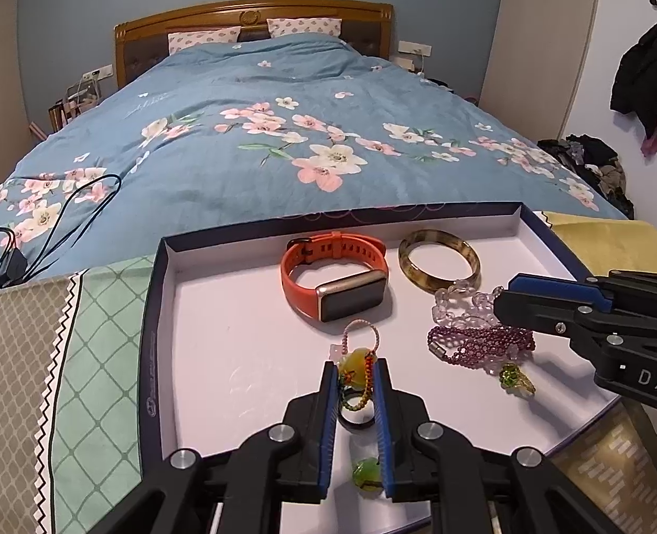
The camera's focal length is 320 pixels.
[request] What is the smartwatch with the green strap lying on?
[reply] The strap is orange, not green; it's lying on a white tray.
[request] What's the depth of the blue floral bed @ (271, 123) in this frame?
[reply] about 57.9 centimeters
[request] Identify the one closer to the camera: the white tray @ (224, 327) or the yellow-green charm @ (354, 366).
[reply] the yellow-green charm
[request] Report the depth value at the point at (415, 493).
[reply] about 6.1 centimeters
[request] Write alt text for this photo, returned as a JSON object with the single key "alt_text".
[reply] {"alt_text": "Black gripper jaws over a white tray of jewelry and a smartwatch, with a floral bed behind"}
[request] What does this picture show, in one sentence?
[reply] A black gripper reaches over a dark-edged white tray holding a smartwatch, a bangle, beads and small charms, with a bed covered in blue floral bedding behind it.
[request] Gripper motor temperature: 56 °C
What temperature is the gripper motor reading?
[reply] The gripper motor is reading 56 °C.
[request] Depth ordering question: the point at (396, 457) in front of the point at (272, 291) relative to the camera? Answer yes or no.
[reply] yes
